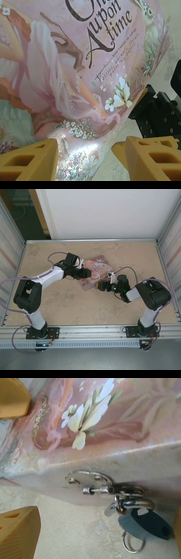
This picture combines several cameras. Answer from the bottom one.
jaw alignment to the silver hasp at (91, 480) (centimetres) = left by 0.6, up by 2.7
the tiny padlock at (147, 525) relative offset (hand frame) (centimetres) = right by 2.2, down by 1.3, forward by 0.5
sideways and up-down TCP shift to the metal shackle at (134, 501) (centimetres) = right by 1.1, up by 1.4
